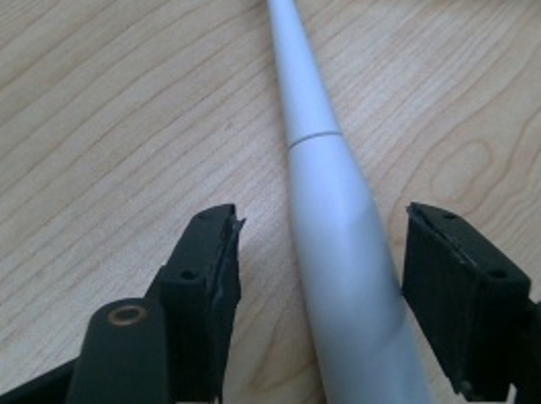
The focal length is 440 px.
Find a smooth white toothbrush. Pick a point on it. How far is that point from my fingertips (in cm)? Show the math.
Where the fingertips would meet: pixel (315, 222), depth ≈ 11.2 cm
Smooth white toothbrush: pixel (378, 400), depth ≈ 8.4 cm
Forward = object depth − fingertip depth = 8.4 − 11.2 = -2.8 cm
Right of the fingertips ≈ 1.0 cm
Down from the fingertips ≈ 3.4 cm
Total distance = √(forward² + right² + down²) = √((-2.8)² + 1.0² + 3.4²) = 4.5 cm
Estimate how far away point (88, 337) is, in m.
0.063
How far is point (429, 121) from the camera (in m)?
0.139
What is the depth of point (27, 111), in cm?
13.6
